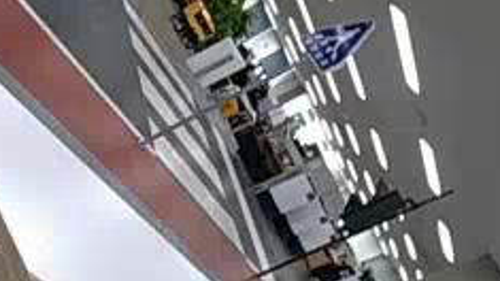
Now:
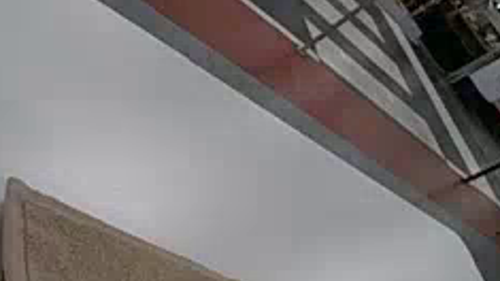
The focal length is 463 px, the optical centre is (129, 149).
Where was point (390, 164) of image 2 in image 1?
[201, 254]
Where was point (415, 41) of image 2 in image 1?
[234, 153]
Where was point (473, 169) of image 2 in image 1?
[264, 266]
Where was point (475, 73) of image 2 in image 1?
[273, 188]
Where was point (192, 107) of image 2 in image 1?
[50, 169]
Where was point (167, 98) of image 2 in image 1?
[33, 159]
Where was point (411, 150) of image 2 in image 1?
[219, 243]
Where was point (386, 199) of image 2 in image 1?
[177, 260]
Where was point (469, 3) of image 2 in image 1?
[274, 130]
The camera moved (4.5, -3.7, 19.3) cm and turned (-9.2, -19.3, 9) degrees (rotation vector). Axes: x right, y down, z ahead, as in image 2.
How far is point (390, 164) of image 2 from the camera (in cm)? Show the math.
Same point in image 1: (201, 254)
Lens distortion: small
Corrected for the turn = (201, 254) rotated by (9.2, 19.3, -9) degrees = (384, 159)
Disparity in x = 384 - 390 = -6 px, too small to triangulate
Depth: about 356.0 cm
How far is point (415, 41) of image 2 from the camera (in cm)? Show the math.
Same point in image 1: (234, 153)
Lens distortion: small
Corrected for the turn = (234, 153) rotated by (9.2, 19.3, -9) degrees = (415, 39)
Disparity in y = 39 - 41 = -2 px, too small to triangulate
Depth: about 786.4 cm
